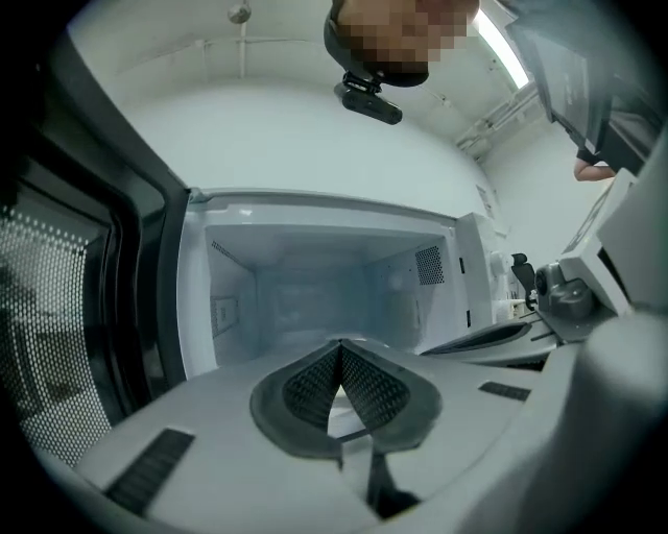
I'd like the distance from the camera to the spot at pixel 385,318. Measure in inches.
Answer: 12.9 in from the camera.
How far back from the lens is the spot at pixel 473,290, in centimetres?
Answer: Around 18.4 cm.
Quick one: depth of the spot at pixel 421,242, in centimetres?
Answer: I'd estimate 21.8 cm.
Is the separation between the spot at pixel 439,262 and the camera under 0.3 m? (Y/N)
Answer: Y.
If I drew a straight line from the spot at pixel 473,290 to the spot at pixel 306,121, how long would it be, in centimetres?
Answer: I'd say 142.8 cm.
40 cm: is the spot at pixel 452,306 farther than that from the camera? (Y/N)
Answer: N.
